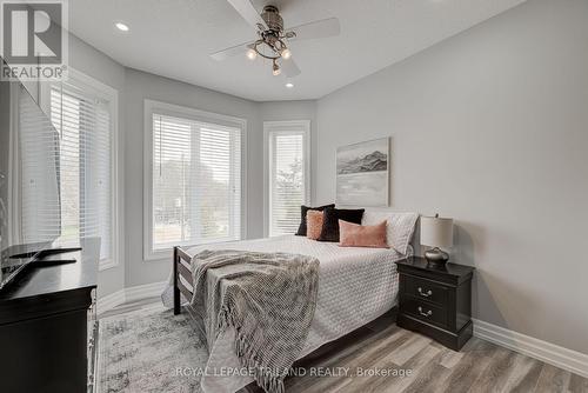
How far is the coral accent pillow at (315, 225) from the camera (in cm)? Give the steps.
Edges: (316, 210), (313, 240)
Physical size ≈ 39.6 cm
Apparent size = √((316 − 313)² + (240 − 210)²) = 30 px
Focal length ≈ 250 px
Distance from the camera = focal length × physical size ÷ apparent size = 250 × 39.6 ÷ 30 = 330.0 cm
